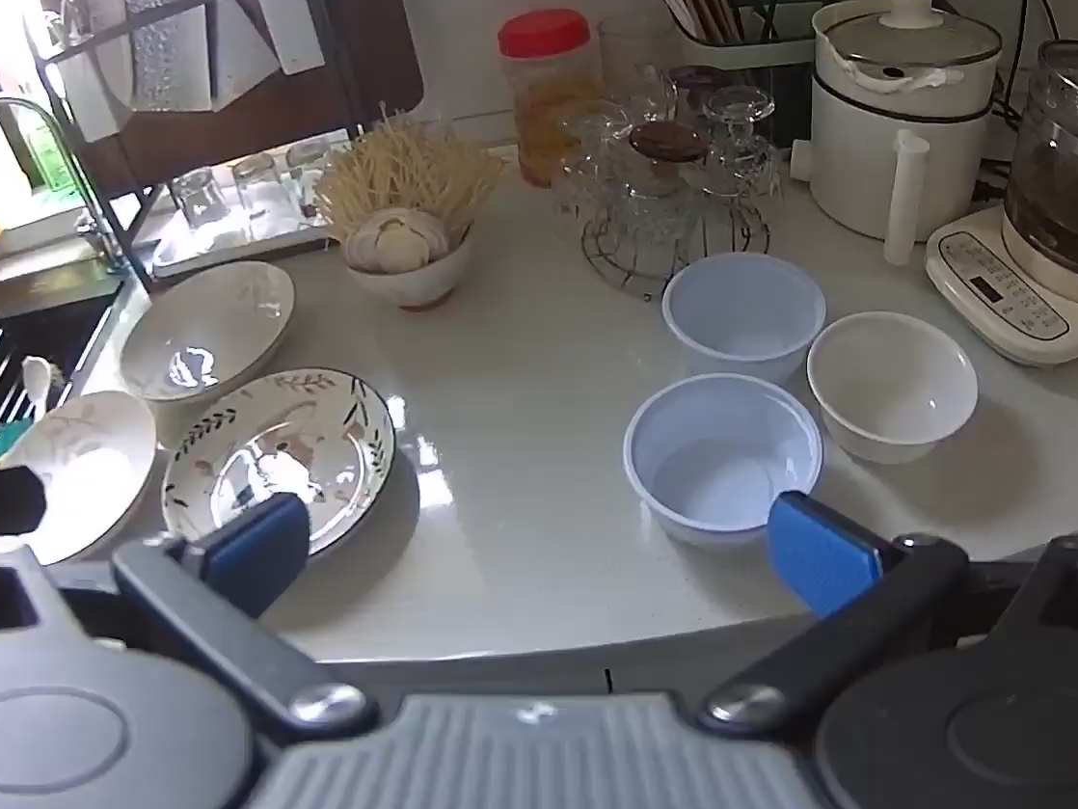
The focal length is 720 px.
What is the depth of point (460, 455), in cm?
49.1
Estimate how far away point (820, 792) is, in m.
0.04
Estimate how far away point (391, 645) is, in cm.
38.6
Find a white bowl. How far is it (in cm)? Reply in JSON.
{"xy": [895, 385], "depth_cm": 46.3}
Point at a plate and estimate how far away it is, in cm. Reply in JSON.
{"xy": [311, 432], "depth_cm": 51.4}
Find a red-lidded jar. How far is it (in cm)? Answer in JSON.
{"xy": [547, 49], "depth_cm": 65.0}
